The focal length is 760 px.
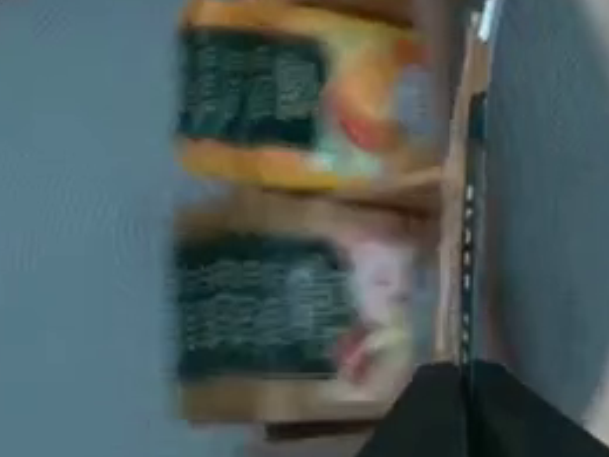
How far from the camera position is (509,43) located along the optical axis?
284 mm

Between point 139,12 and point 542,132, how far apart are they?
21.8cm

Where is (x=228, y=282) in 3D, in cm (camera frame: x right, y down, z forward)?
(-2.1, 1.6, 22.2)

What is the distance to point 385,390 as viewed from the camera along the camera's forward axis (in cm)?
22.3

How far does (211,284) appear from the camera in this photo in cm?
22.3

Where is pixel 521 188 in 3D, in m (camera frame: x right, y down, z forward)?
(0.078, -0.014, 0.266)

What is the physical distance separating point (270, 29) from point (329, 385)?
0.389 feet

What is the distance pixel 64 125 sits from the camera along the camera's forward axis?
39.1 cm

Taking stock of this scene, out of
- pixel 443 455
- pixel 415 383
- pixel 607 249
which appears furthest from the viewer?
pixel 607 249

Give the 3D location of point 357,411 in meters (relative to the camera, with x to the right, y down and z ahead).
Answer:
(0.016, 0.053, 0.219)

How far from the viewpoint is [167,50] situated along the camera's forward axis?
0.37 meters

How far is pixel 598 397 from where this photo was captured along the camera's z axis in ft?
0.77

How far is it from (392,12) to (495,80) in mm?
48

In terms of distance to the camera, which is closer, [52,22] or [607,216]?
[607,216]

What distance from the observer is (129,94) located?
0.38 m

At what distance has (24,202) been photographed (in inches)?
15.33

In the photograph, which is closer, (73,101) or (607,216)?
(607,216)

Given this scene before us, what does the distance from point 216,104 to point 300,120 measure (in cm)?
2.7

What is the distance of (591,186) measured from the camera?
0.836ft

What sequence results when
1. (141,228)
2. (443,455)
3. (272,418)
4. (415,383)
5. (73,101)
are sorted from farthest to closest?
(73,101) → (141,228) → (272,418) → (415,383) → (443,455)

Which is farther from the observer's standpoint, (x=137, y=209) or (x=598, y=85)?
(x=137, y=209)

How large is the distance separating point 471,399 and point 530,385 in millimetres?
170

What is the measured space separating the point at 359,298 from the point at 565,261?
0.08 meters
